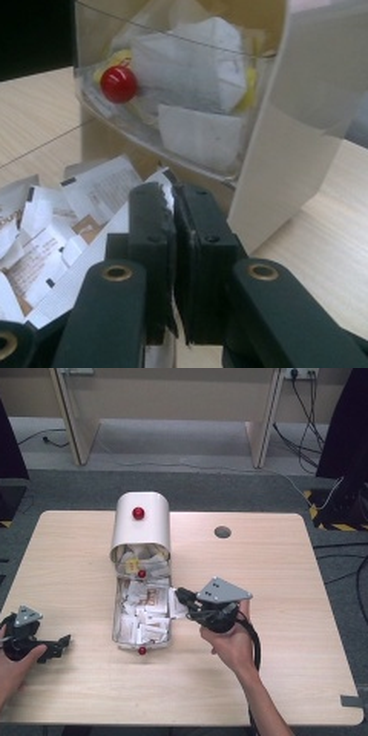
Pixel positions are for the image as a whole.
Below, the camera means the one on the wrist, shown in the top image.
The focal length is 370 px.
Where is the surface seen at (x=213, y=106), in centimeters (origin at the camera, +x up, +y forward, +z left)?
(3.3, 15.9, -1.2)

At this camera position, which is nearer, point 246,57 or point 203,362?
point 246,57

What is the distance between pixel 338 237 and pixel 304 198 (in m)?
0.050

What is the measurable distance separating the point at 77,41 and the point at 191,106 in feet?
0.286

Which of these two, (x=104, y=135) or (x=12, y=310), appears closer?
(x=12, y=310)

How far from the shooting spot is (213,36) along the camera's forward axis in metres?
0.152

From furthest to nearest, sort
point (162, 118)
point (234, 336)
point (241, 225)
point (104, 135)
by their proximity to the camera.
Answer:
point (104, 135) → point (241, 225) → point (162, 118) → point (234, 336)

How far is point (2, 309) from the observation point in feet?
0.548

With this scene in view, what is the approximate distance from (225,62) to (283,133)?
0.177 feet

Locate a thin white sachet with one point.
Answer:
(164,178)

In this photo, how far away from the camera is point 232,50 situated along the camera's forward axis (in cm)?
14.9

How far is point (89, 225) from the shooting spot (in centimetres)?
20.8

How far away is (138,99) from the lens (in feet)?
0.583

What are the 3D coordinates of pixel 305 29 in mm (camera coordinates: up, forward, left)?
(58, 147, -45)

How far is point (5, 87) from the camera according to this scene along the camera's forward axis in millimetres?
449

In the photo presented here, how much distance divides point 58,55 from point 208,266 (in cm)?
80.5

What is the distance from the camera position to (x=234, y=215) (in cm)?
19.1

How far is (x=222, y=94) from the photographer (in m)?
0.156
